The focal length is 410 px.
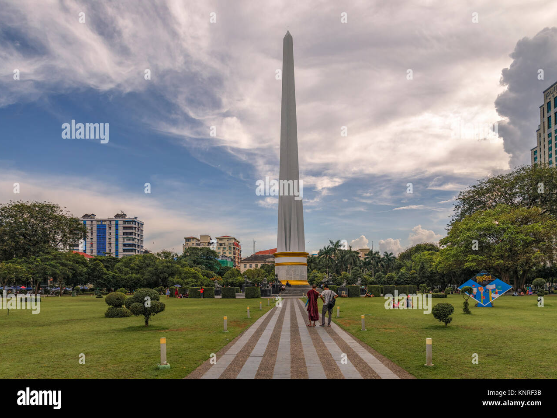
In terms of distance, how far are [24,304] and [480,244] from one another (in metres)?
52.5

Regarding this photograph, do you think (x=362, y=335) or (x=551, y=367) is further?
(x=362, y=335)

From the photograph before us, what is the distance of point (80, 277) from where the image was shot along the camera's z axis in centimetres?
7875

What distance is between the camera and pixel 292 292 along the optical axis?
6309 centimetres

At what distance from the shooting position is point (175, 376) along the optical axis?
35.5ft

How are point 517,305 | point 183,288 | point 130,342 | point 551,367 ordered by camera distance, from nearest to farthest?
point 551,367 < point 130,342 < point 517,305 < point 183,288

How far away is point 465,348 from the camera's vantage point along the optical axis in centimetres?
1493

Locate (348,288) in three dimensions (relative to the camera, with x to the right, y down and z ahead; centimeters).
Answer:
(998, 1132, 5848)

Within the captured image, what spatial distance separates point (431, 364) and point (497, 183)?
61.8 m

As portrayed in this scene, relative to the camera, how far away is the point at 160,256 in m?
76.6

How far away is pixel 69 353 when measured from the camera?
48.2 ft

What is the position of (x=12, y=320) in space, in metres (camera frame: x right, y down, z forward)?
(-17.45, 7.29, 26.90)

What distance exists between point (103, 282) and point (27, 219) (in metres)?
21.8

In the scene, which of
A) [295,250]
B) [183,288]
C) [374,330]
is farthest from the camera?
[295,250]

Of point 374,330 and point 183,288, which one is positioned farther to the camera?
point 183,288

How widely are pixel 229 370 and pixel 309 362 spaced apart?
2496 mm

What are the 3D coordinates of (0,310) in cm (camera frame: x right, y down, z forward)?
(-2314, 844, 3410)

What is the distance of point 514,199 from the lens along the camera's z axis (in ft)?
211

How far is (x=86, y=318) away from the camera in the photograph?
28.3 metres

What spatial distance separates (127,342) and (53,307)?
27679 mm

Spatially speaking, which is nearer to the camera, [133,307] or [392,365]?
[392,365]

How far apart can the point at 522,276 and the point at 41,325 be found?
6192 cm

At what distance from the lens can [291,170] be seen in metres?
73.9
